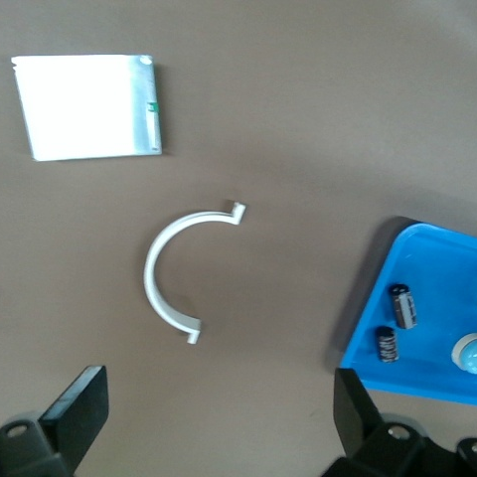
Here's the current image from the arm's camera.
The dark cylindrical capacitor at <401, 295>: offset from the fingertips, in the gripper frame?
Move 22.9 cm right, 4.4 cm down and 36.9 cm forward.
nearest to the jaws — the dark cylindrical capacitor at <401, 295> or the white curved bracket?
That would be the white curved bracket.
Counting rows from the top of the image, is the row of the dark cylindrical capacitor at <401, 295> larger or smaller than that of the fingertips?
The row number is smaller for the dark cylindrical capacitor at <401, 295>.
